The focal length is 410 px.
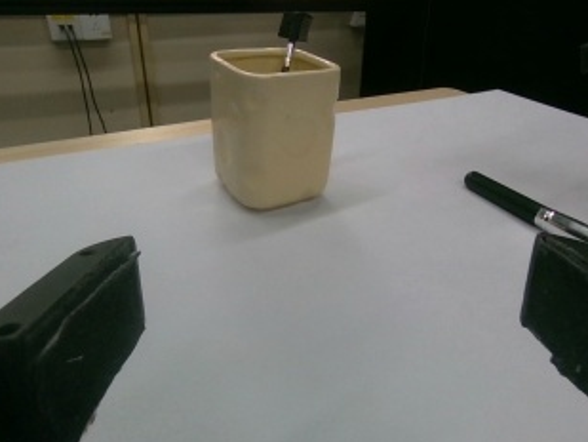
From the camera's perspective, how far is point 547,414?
0.196 meters

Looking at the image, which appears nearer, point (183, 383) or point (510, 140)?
point (183, 383)

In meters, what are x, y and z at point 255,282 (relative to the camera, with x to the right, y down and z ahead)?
(-0.024, 0.039, 0.262)

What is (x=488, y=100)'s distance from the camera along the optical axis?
2.129 ft

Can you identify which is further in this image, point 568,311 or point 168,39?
point 168,39

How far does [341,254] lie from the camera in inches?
11.53

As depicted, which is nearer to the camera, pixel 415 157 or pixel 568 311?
pixel 568 311

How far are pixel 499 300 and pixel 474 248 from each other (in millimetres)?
55

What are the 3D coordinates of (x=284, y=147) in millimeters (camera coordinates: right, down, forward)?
(-7, -54, 303)

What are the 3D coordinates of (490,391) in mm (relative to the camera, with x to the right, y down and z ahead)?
(98, 85, 206)

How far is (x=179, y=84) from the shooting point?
4.967 feet

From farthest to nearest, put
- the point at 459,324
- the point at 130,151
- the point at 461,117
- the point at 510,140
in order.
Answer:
the point at 461,117, the point at 510,140, the point at 130,151, the point at 459,324

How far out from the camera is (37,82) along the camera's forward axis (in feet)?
4.063

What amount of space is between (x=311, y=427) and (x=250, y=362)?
0.148ft

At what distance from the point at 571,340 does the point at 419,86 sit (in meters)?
1.604

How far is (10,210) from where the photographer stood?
31.5cm

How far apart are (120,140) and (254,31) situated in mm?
1247

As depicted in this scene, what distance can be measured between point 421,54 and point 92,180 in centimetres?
138.6

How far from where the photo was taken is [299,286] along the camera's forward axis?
26.2 cm

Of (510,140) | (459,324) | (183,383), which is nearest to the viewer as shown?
(183,383)

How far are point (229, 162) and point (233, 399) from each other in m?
0.186

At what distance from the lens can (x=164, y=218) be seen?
318 mm

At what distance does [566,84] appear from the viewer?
1.045 metres
